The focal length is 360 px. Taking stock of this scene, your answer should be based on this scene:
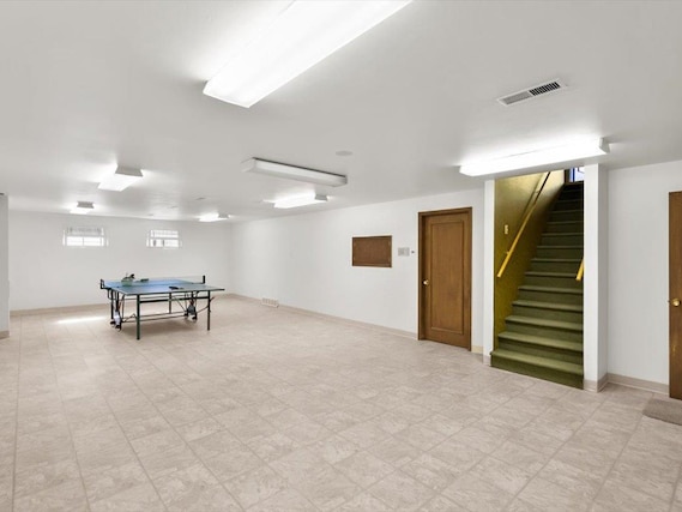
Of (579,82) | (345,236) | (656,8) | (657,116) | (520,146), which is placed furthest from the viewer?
(345,236)

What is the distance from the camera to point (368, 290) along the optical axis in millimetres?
7341

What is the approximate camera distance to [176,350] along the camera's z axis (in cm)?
560

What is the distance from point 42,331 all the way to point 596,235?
9.24 metres

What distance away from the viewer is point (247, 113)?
2638 mm

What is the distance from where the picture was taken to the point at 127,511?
209cm

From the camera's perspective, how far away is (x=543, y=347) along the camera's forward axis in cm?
458

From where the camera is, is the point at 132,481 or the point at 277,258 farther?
the point at 277,258

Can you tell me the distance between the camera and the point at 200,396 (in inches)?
150

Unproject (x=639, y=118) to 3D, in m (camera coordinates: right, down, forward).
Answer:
(2.22, -1.03, 2.67)

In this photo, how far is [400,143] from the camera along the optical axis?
3.37m

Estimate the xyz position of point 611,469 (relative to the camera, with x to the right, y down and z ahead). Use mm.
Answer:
(1908, 1503, 2522)

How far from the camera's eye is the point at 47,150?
3.61m

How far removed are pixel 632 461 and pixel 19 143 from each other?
5.75 meters

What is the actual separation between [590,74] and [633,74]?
0.23 m

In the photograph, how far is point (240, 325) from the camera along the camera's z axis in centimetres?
760

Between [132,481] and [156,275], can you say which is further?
[156,275]

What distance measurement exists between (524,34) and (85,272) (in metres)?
11.2

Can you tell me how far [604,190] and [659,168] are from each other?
0.53 metres

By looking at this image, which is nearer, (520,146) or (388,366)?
(520,146)

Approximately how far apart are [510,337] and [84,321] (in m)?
8.50

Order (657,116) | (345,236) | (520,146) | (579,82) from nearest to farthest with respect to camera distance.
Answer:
(579,82) < (657,116) < (520,146) < (345,236)

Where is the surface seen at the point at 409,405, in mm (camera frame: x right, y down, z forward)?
(678, 1484, 3570)
